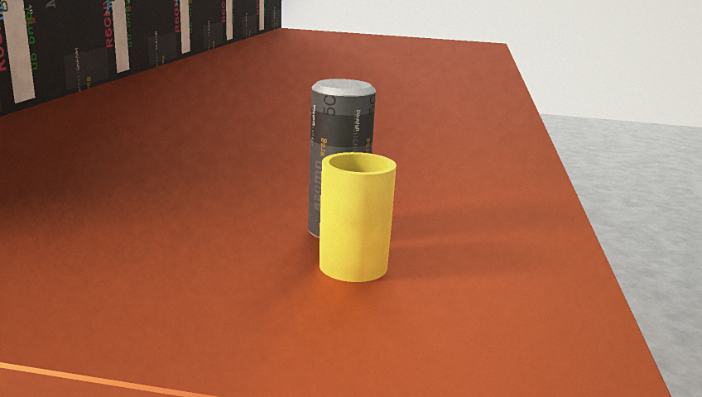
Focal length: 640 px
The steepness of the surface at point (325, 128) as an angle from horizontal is 90°.
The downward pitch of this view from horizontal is 20°.
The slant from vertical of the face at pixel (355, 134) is 0°.
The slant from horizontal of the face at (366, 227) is 90°.
